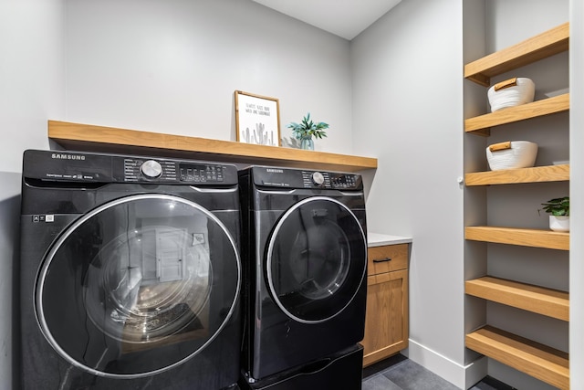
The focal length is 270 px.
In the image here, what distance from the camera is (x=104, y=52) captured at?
157cm

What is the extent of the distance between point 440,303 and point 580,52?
1455 millimetres

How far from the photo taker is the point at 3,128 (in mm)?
826

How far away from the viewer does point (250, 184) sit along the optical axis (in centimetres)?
119

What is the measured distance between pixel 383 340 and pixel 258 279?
3.82 ft

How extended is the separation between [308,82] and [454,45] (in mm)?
1070

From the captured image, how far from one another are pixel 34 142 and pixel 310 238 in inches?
47.3

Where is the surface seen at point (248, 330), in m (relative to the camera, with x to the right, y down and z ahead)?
(-0.18, 0.57, 1.14)

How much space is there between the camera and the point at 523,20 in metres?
1.55

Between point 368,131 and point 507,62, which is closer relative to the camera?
point 507,62

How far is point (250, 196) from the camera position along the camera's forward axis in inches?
46.3

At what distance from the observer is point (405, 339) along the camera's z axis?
6.17ft

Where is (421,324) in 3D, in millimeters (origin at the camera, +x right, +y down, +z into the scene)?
(882, 885, 1843)

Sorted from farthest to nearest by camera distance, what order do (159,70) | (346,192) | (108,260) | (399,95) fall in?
(399,95), (159,70), (346,192), (108,260)

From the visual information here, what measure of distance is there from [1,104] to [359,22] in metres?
2.36

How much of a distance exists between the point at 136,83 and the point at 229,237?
125cm

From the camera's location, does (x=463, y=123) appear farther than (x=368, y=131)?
No

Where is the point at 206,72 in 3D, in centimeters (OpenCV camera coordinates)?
(-59, -85, 187)

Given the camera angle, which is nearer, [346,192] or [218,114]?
[346,192]

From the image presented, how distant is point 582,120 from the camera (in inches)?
45.4

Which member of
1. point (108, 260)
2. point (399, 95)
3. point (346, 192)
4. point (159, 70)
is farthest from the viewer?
point (399, 95)

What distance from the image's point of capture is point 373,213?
228 cm

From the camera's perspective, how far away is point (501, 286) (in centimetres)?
150
